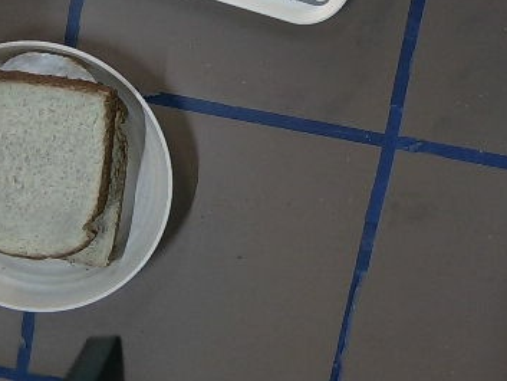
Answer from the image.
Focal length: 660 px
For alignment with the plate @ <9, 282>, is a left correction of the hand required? yes
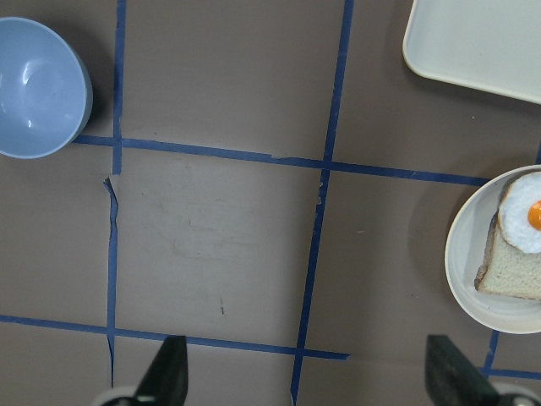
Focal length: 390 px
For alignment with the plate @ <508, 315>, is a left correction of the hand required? no
